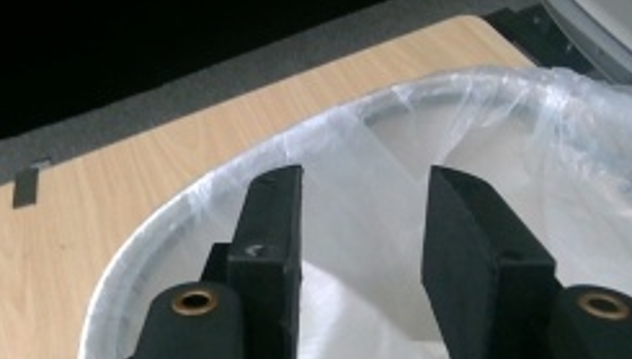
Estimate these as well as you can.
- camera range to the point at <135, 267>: 19 centimeters
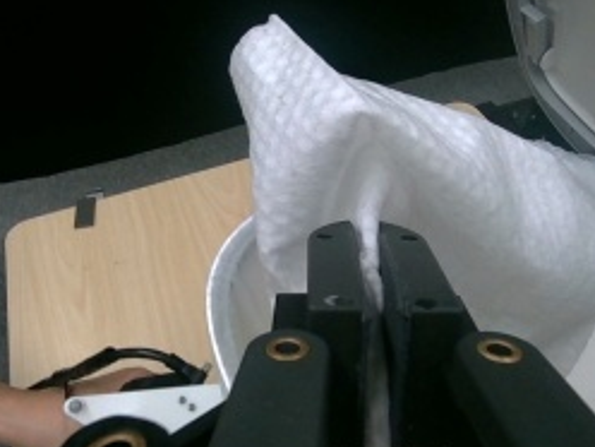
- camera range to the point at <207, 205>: 59 centimeters
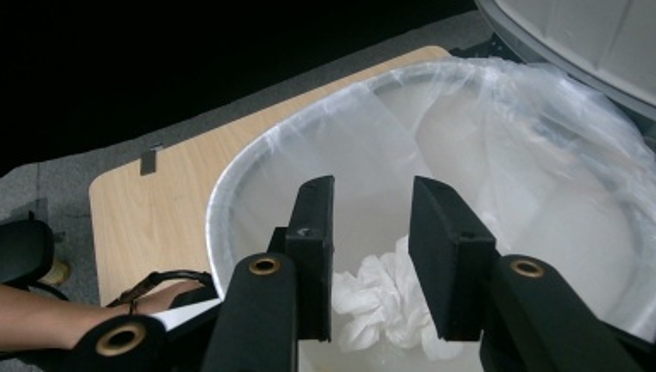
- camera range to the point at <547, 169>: 21 centimeters
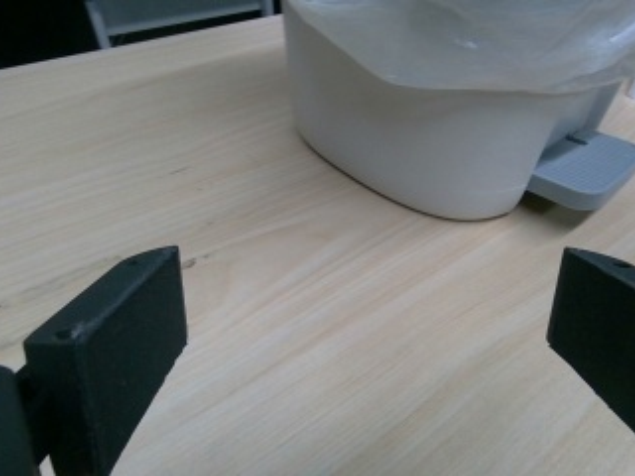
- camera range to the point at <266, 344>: 18 centimeters
